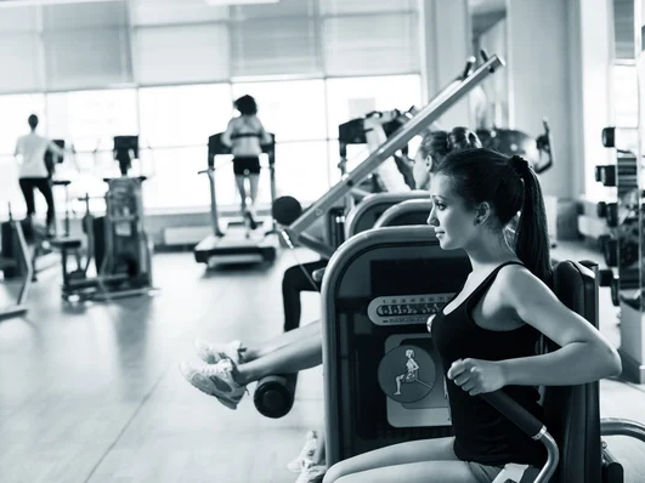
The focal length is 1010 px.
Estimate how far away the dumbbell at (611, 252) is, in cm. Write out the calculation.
Endpoints: (610, 237), (610, 267)
Real size ≈ 16.6 cm
Size in pixels = 267 - 237 = 30 px
Distance from the camera = focal length · real size / size in pixels = 1010 · 16.6 / 30 = 558.9 cm
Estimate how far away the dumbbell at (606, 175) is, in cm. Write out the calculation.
Endpoints: (605, 164), (605, 186)
Real size ≈ 10.2 cm
Size in pixels = 186 - 164 = 22 px
Distance from the camera = focal length · real size / size in pixels = 1010 · 10.2 / 22 = 468.3 cm
